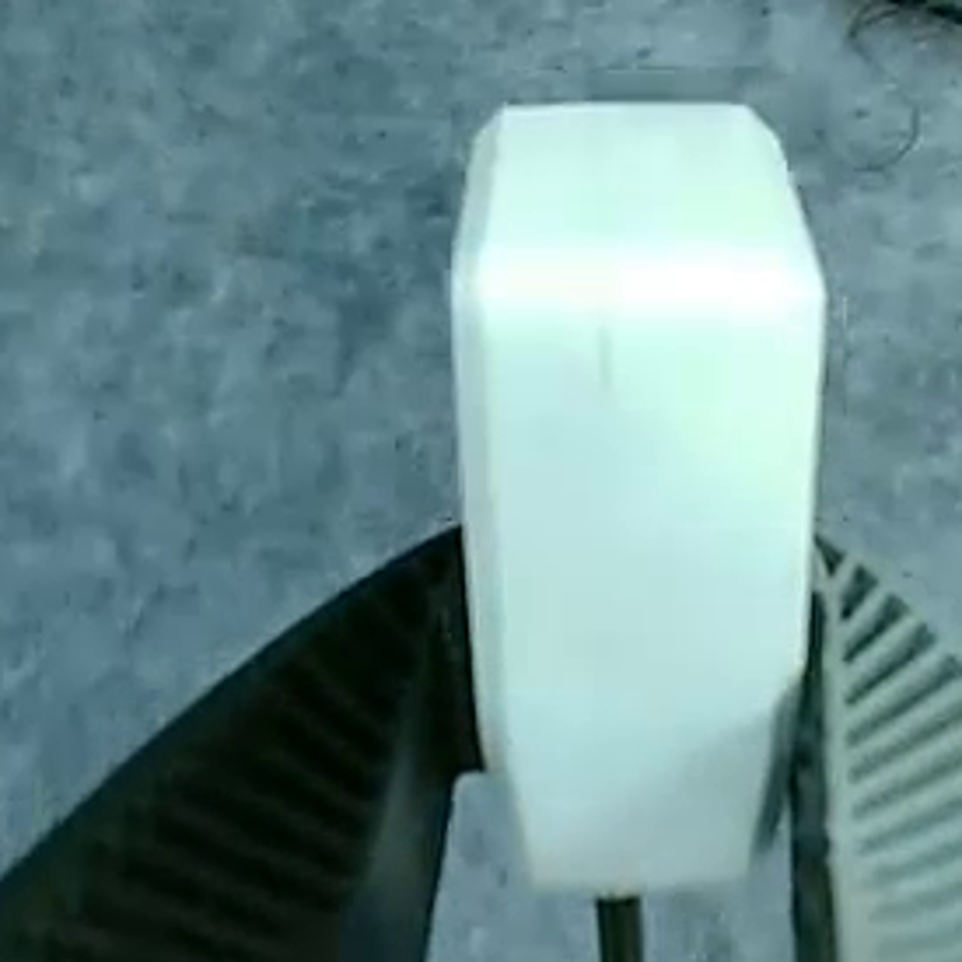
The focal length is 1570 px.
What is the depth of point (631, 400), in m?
0.099
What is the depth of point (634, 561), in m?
0.105
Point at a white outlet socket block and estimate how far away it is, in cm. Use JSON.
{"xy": [638, 463], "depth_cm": 10.1}
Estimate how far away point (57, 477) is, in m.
0.166
